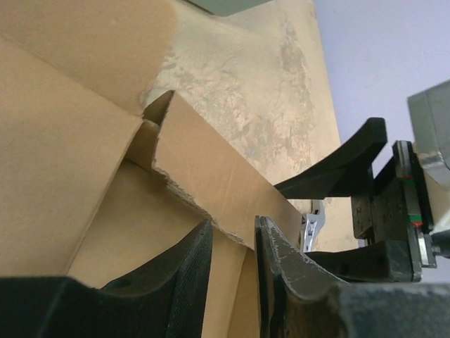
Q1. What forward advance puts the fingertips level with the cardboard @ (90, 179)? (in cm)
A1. 0.9cm.

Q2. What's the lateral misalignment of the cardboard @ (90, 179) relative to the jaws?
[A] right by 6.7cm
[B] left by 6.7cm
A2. B

